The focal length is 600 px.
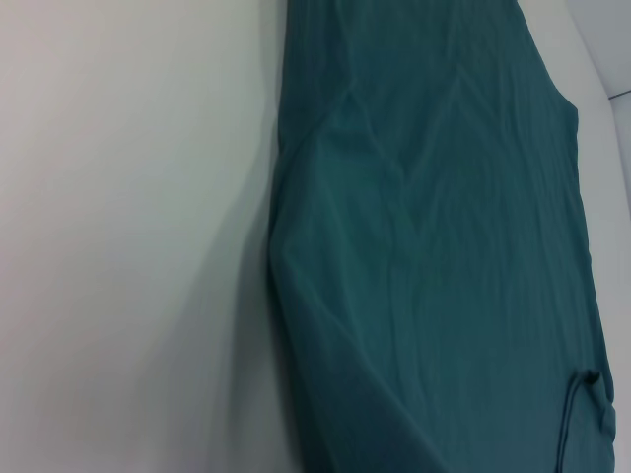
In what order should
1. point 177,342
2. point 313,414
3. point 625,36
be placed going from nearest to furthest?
point 177,342 → point 313,414 → point 625,36

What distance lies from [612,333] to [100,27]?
679mm

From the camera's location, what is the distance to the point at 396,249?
0.314m

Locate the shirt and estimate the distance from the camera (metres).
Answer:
(444, 247), 0.366 metres

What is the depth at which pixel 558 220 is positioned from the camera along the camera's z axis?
60.6 centimetres

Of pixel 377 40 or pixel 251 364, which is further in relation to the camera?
pixel 377 40

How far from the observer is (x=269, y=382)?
216 millimetres

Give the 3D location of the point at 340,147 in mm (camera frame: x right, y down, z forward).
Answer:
(15, -43, 279)

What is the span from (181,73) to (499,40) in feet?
1.480

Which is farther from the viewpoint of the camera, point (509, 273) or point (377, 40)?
point (509, 273)

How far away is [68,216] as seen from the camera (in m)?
0.167

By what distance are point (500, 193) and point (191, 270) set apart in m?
0.345

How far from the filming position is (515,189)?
0.516 metres

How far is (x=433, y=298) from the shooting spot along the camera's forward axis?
1.110 feet

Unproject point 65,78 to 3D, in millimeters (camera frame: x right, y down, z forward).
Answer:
(-71, -47, 176)

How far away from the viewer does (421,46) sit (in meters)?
0.417

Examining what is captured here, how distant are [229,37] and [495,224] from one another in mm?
280

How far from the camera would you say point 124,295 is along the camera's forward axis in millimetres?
175
